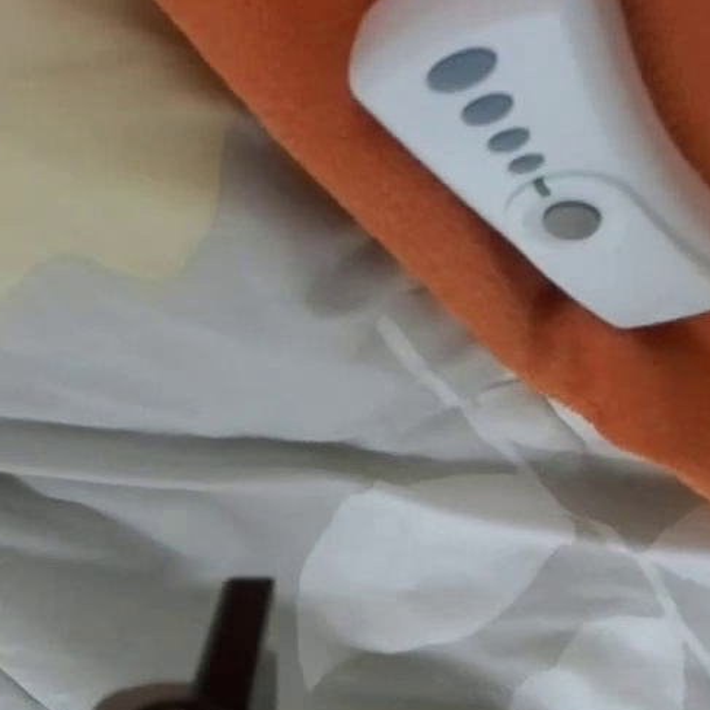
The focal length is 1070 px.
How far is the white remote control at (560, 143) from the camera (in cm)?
26.1
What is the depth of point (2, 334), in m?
0.344
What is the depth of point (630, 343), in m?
0.328
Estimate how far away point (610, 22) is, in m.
0.227
